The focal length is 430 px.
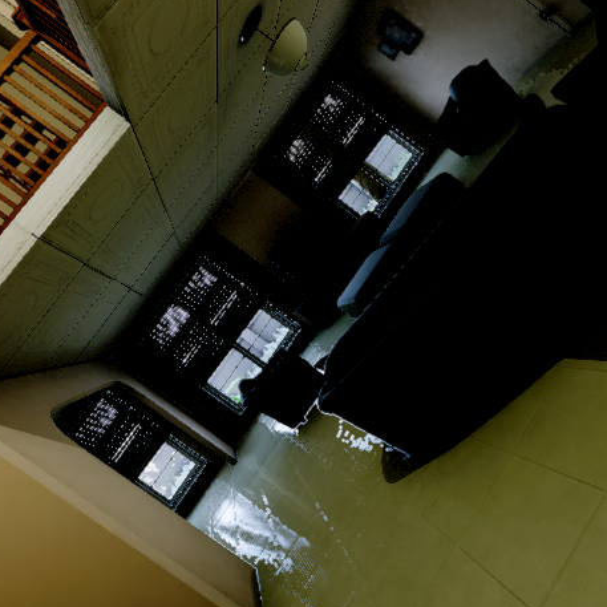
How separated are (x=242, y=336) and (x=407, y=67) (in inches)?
350

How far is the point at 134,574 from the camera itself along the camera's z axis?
2.60 metres

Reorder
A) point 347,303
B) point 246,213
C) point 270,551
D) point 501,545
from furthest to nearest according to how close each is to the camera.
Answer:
point 246,213
point 347,303
point 270,551
point 501,545

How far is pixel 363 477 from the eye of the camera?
3.16m

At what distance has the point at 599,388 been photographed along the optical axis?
199 centimetres

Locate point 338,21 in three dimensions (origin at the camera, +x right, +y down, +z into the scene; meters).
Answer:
(0.49, -4.38, 6.72)

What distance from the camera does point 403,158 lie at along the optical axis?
15.6 m

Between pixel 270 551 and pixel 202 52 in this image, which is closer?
pixel 202 52

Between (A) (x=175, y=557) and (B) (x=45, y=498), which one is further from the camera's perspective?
(A) (x=175, y=557)

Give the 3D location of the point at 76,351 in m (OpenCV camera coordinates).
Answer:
(-2.92, 0.61, 5.14)

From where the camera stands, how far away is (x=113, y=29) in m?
2.07

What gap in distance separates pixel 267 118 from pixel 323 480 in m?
5.31

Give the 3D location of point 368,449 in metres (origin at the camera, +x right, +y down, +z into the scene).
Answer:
(0.48, 1.13, 3.37)

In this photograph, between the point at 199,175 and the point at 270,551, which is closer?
the point at 270,551

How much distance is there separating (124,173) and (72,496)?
7.74 ft

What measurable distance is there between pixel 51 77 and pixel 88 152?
820mm

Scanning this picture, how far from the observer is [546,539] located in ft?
5.66

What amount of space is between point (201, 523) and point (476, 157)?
6.64 m

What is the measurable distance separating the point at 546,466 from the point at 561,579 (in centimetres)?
46

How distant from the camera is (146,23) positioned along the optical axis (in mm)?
2285

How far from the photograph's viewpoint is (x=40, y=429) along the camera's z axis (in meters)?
3.23

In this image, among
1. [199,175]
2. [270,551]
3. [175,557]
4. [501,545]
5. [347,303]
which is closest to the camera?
[501,545]

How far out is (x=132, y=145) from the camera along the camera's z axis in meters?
3.03
